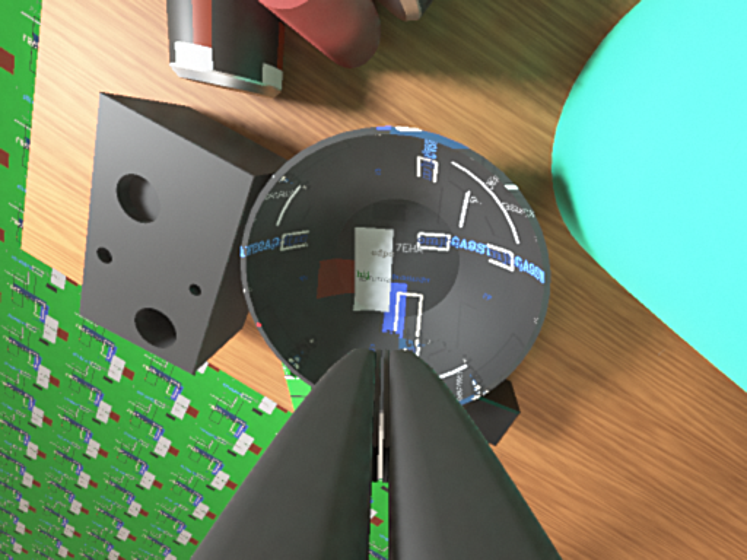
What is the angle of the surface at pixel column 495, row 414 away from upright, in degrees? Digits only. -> 89
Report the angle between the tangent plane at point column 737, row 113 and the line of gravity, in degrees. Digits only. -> 0
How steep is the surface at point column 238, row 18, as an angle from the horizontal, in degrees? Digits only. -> 40
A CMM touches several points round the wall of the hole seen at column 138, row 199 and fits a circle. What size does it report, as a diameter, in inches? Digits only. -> 1.0
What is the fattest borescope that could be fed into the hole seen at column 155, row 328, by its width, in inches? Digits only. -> 1.1
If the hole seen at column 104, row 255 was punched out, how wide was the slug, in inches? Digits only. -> 0.4
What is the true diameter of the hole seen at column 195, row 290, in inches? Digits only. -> 0.3
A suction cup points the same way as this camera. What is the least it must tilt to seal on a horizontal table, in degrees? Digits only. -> 24
